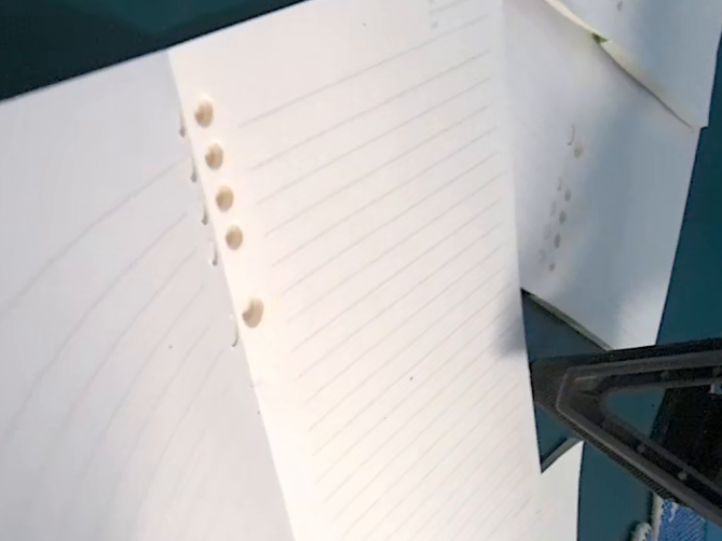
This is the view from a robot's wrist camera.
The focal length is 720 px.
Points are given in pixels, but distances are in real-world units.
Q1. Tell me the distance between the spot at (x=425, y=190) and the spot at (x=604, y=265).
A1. approximately 15.7 cm

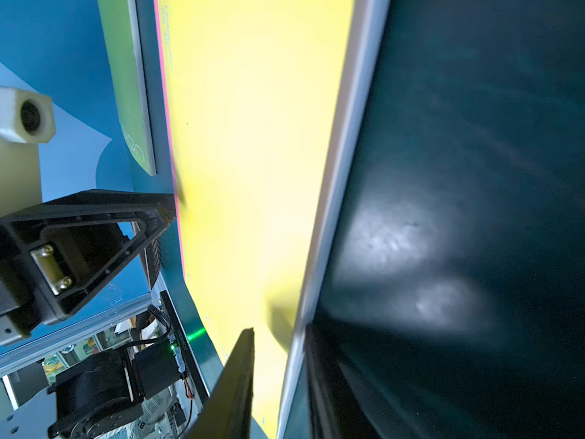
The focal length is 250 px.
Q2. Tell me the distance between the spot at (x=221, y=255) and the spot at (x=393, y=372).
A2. approximately 10.2 cm

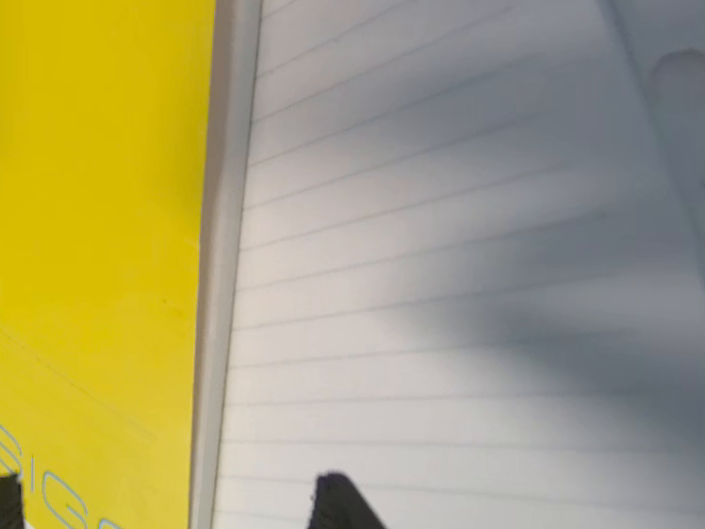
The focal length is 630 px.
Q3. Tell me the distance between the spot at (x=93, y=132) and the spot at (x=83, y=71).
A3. approximately 1.5 cm

